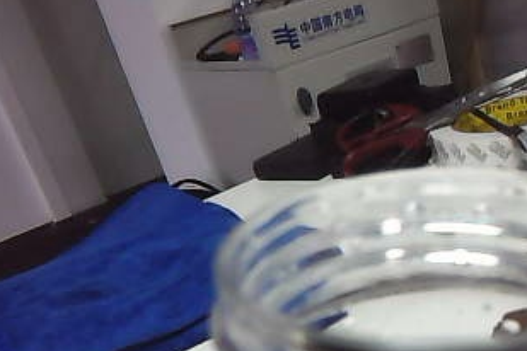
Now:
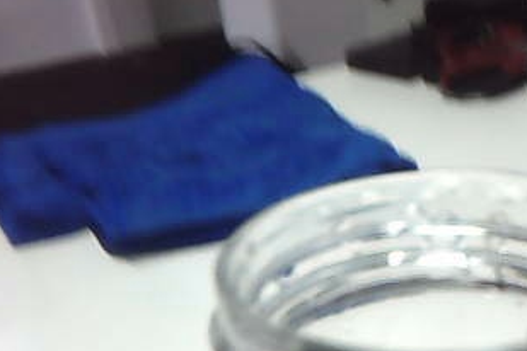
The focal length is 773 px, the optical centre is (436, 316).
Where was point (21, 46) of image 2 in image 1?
out of view
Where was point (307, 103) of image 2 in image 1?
[212, 216]
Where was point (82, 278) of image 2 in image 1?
out of view
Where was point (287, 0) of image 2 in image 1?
[216, 134]
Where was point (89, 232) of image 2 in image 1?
out of view
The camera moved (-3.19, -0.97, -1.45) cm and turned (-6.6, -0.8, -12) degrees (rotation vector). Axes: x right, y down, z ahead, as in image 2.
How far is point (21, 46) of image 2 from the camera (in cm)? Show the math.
Same point in image 1: out of view, so can't triangulate
Estimated depth: about 348.2 cm
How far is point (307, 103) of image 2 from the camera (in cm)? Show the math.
Same point in image 1: (212, 216)
Lens distortion: small
Without the rotation = (212, 216) rotated by (6.6, 0.8, 12) degrees = (254, 80)
Parallax in x = 254 - 307 = -53 px
Pixels from centre = 254 - 436 = -182 px
Depth = (focal length * move right - pixels from centre * move ahead) / parallax = (773 * (-3.19) - (-182) * (-1.45)) / (-53) = (-2465.87 - 263.9) / (-53) = -2729.77 / (-53) = 51.5 cm
